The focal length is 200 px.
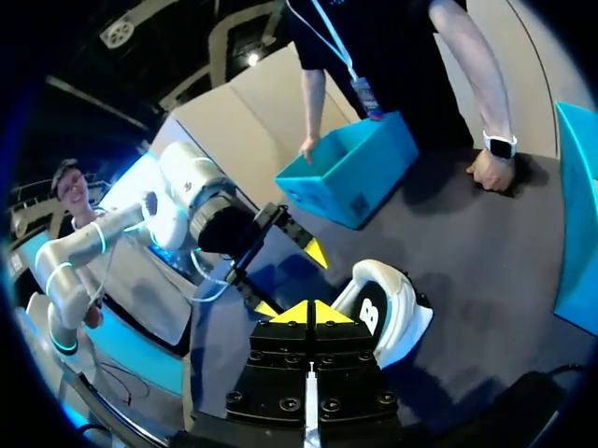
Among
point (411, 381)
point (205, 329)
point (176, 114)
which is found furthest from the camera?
point (176, 114)

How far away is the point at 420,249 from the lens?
0.285 m

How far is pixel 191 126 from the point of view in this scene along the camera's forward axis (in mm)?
1338

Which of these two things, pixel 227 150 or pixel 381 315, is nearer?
pixel 381 315

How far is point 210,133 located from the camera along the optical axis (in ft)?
4.781

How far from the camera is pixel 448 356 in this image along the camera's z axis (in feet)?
0.494

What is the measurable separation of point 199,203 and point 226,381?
383 mm

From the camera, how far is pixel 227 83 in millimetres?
1488

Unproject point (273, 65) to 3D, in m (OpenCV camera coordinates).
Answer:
(-0.428, -1.790, 1.564)

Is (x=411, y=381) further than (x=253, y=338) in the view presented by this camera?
Yes

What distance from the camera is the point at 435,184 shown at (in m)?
0.354

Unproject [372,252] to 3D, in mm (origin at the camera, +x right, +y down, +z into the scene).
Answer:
(110, 42, 351)

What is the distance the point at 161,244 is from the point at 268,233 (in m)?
0.445

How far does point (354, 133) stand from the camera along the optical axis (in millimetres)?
601

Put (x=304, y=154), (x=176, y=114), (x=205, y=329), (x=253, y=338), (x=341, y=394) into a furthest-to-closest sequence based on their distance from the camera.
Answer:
(x=176, y=114) > (x=304, y=154) > (x=205, y=329) > (x=253, y=338) > (x=341, y=394)

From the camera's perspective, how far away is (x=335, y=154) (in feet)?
2.457

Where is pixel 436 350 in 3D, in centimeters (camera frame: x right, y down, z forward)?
(14.7, 14.3, 16.5)

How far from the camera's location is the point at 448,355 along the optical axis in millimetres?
150

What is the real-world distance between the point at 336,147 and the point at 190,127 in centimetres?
145.1

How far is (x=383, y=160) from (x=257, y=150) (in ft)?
5.306

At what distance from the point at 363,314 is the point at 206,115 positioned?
6.460 ft

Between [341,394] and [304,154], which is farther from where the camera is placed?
[304,154]

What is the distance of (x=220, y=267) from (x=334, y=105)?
2072 mm
